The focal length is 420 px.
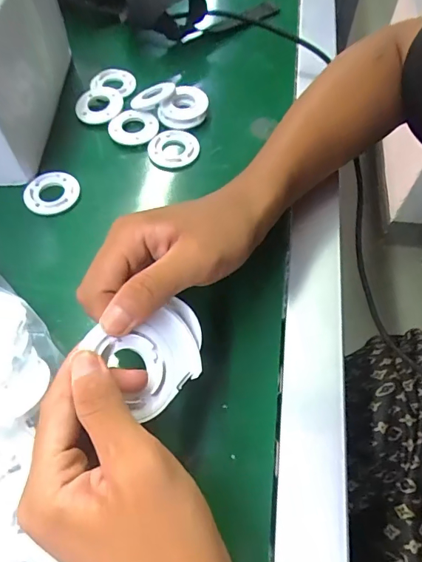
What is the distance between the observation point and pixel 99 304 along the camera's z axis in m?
0.220

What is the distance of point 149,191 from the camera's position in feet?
1.254

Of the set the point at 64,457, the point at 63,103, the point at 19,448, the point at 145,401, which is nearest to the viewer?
the point at 64,457

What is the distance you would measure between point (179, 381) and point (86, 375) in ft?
0.173

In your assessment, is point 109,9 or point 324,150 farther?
point 109,9

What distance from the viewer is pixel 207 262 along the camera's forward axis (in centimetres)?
22.0

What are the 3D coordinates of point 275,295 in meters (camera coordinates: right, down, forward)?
(0.047, 0.011, 0.309)

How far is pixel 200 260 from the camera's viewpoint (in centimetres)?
21.7

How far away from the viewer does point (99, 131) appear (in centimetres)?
37.4

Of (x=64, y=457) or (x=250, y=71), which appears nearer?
(x=64, y=457)

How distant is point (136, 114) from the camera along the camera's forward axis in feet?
1.248

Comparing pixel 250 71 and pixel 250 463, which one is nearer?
pixel 250 463

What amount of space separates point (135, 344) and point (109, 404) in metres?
0.043

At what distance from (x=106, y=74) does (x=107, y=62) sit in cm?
10.1

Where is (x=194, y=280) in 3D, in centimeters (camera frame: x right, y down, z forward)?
(-0.8, 0.0, 22.0)

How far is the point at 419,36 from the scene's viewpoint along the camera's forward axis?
0.307 meters

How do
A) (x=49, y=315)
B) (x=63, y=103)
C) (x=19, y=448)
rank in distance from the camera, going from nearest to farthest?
(x=19, y=448)
(x=49, y=315)
(x=63, y=103)

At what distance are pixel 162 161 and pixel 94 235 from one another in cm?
10.4

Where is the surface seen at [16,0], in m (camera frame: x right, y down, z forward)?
(-0.139, -0.200, 0.303)

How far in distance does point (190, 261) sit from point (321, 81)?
0.204 metres

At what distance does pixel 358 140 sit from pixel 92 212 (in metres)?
0.236

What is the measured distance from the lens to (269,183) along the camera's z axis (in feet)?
0.872

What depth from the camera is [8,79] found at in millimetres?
348
